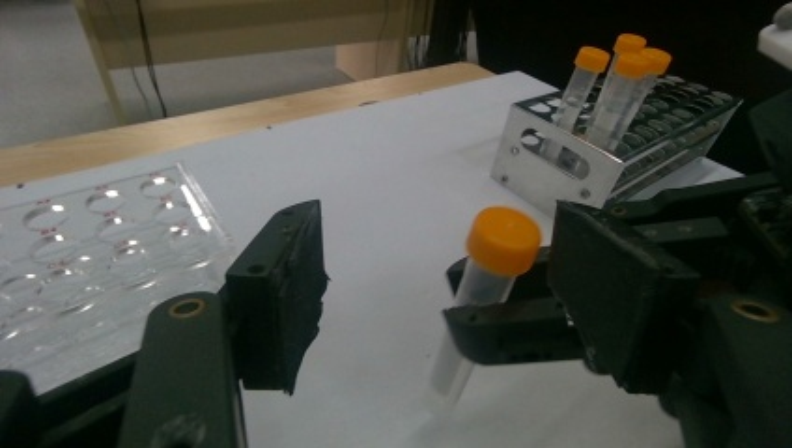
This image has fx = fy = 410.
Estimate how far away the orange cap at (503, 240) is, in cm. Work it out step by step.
True size ~ 2.1 cm
Opposite edges: (493, 273), (514, 209)
Size in pixels = sqrt((514 - 493)**2 + (273 - 209)**2) = 67 px
Distance = focal length * true size / size in pixels = 410 * 2.1 / 67 = 12.9 cm
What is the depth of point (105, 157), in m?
0.375
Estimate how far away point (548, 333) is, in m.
0.124
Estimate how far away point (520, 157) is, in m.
0.348
